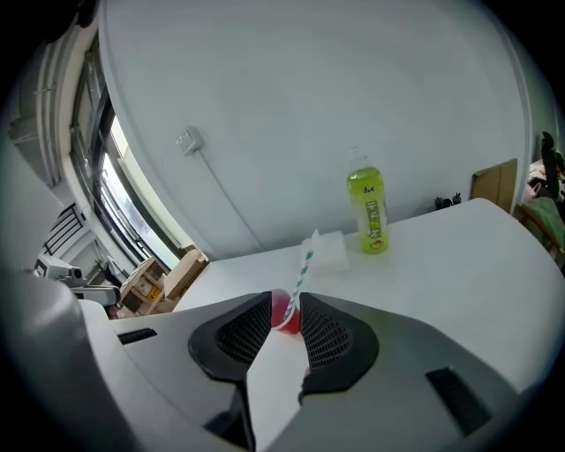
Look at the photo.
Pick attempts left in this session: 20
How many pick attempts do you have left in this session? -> I have 20 pick attempts left in this session.
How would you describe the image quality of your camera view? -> Wide-angle and distorted, with dark corners
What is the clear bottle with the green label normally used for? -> It is normally used for holding a liquid, such as a drink or a cleaning product.
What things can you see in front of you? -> I can see a bottle of yellow-green liquid, a striped stick, a small red object between the gripper fingers, a white table, a pale wall and some cardboard boxes.
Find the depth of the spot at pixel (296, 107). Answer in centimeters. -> About 29.7 cm.
